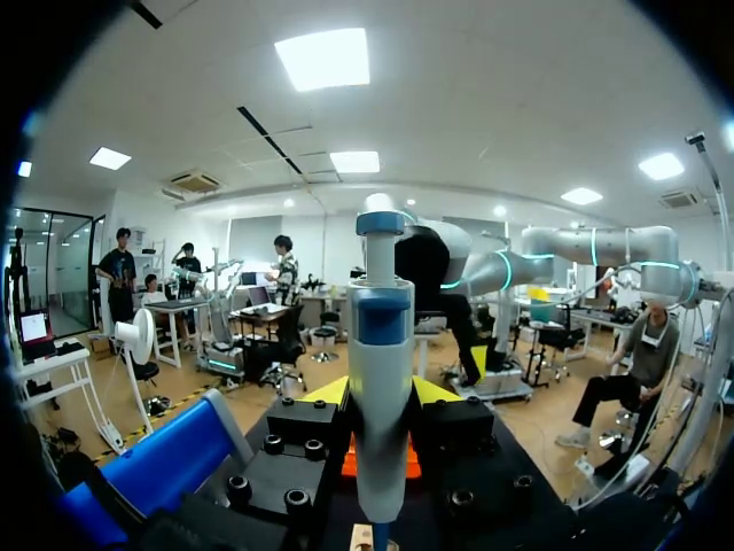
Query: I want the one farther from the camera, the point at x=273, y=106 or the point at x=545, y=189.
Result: point at x=545, y=189
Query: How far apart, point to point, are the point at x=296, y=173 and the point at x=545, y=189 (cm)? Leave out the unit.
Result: 395
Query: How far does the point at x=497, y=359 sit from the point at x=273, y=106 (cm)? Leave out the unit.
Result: 307
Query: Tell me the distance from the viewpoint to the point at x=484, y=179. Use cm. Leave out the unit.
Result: 316
